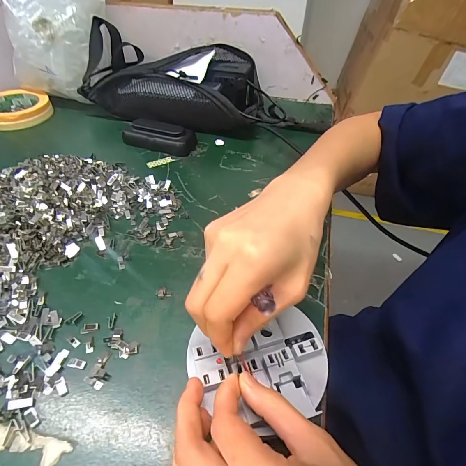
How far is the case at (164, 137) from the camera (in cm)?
45.2
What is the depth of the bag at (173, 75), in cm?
49.4
